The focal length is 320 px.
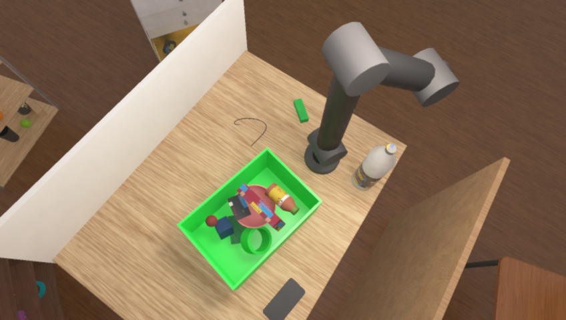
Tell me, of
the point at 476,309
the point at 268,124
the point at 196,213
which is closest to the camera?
the point at 196,213

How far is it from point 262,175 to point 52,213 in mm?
677

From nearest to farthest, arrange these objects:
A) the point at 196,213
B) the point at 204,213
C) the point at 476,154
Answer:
the point at 196,213
the point at 204,213
the point at 476,154

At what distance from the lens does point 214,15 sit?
1.12m

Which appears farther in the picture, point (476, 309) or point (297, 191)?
point (476, 309)

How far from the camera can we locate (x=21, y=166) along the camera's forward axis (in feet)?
6.65

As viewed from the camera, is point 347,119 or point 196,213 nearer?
point 347,119

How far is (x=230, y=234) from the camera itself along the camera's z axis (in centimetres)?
110.5

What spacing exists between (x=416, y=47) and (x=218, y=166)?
205.5 centimetres

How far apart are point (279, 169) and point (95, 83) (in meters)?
1.83

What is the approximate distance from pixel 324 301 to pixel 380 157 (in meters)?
1.17

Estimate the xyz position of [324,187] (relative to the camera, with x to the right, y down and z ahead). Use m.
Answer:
(0.157, 0.106, 1.229)

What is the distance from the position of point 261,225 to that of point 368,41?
0.66m

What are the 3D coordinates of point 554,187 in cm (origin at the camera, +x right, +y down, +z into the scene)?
(182.1, 18.1, 215.7)

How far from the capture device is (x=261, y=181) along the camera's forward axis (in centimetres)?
122.3

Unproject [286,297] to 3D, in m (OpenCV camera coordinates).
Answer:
(0.010, 0.459, 1.075)

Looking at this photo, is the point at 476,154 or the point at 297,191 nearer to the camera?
the point at 297,191

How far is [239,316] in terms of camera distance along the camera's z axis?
41.50 inches

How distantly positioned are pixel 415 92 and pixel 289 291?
74.0cm

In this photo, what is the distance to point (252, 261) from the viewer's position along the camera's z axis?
111.6 cm

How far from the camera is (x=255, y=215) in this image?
1.11m

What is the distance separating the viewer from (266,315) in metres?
1.05

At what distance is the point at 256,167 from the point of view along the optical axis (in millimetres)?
1142
